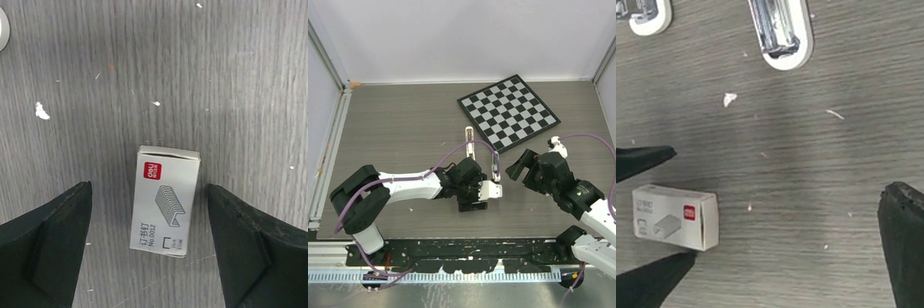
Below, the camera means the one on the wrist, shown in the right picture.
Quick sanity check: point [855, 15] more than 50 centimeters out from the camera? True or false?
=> false
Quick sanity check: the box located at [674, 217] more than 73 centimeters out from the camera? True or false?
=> false
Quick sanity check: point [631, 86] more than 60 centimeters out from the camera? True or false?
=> false
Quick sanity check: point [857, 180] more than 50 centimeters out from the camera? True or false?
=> false
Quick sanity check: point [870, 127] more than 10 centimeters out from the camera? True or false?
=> true
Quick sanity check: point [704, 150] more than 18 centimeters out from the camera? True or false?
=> true
